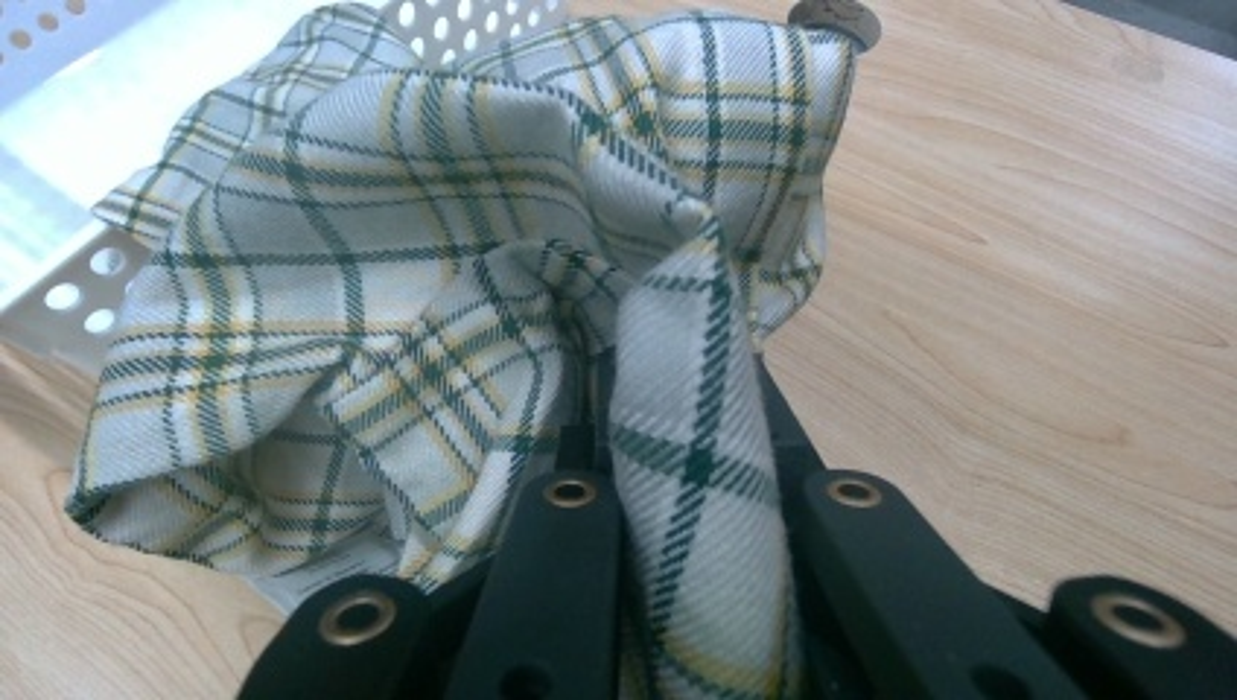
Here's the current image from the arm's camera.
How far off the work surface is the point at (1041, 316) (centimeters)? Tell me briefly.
It's 0.0 centimetres up.

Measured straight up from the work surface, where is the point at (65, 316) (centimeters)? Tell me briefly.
Its height is 6.4 centimetres.

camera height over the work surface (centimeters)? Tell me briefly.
The camera is at 22.9 centimetres.

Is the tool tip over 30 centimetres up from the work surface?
Nope.

